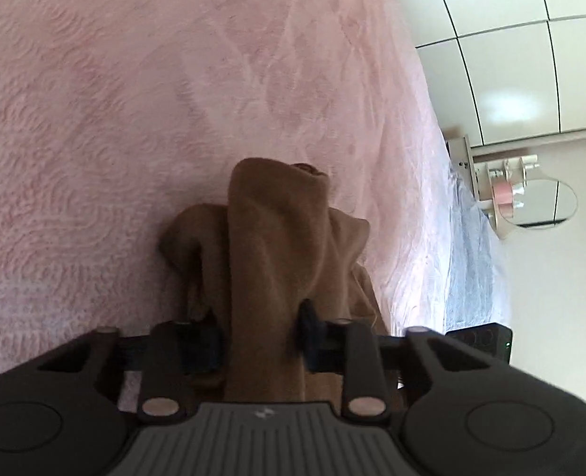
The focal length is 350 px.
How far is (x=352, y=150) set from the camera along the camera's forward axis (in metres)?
0.355

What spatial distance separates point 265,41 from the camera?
232mm

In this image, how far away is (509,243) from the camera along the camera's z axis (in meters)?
1.740

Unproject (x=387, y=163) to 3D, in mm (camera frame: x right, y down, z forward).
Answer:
(132, -102, 467)

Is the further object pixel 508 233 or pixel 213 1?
pixel 508 233

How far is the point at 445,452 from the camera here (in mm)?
49

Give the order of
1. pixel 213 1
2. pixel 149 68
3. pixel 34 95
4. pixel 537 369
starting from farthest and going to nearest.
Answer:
pixel 537 369 → pixel 213 1 → pixel 149 68 → pixel 34 95

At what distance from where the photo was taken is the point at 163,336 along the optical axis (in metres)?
0.089

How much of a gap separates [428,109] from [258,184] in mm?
952

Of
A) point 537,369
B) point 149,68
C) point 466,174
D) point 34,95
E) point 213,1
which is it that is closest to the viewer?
point 34,95

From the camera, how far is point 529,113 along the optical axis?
1.796 m

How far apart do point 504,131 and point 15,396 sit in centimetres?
256.0

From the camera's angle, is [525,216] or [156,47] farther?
[525,216]

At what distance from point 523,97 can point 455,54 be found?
54.5 cm

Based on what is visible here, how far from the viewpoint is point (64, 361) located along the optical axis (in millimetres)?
72

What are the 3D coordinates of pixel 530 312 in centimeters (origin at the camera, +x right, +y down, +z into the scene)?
(120.4, 38.1, 144.5)

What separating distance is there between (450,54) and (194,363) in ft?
7.042

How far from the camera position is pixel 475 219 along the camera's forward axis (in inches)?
49.29

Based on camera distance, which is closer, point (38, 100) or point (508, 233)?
point (38, 100)

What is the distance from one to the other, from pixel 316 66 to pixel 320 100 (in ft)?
0.118

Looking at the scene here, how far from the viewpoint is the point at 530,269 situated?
157.7 cm

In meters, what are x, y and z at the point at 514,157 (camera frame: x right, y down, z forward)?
(1.482, -0.511, 1.947)

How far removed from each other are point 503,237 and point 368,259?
69.20 inches
